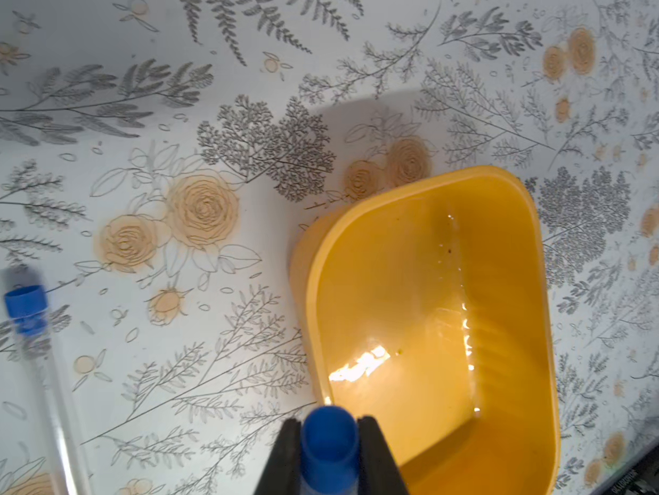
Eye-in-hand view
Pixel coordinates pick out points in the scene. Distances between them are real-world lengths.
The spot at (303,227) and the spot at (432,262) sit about 10.8 centimeters from each other.
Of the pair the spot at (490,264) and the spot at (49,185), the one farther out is the spot at (490,264).
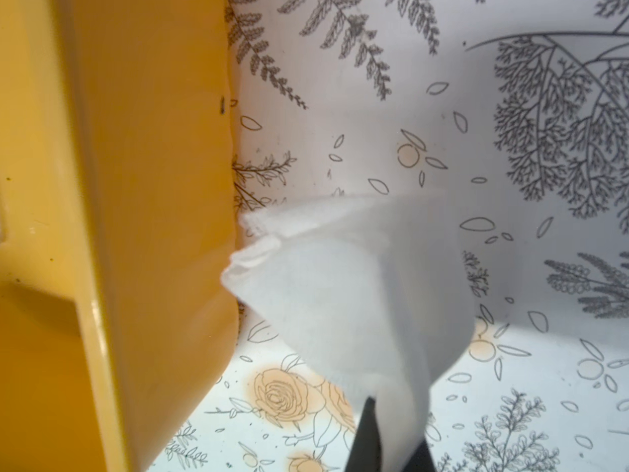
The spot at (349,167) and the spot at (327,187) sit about 1.1 centimeters from each other.
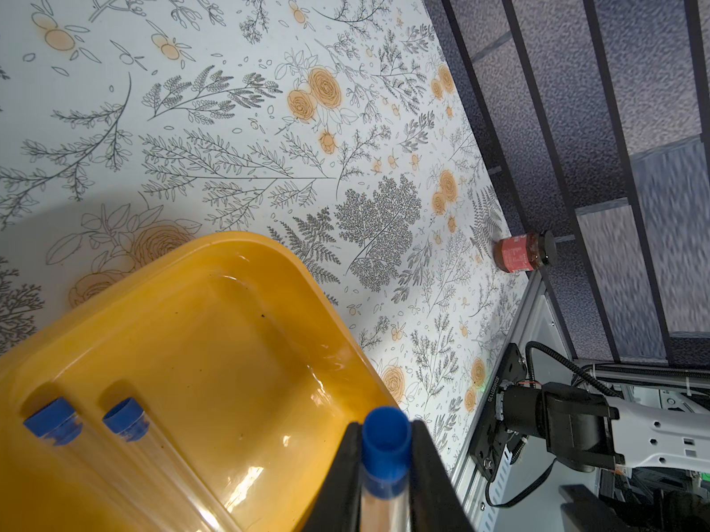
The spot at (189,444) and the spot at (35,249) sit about 13.7 centimeters from each other.
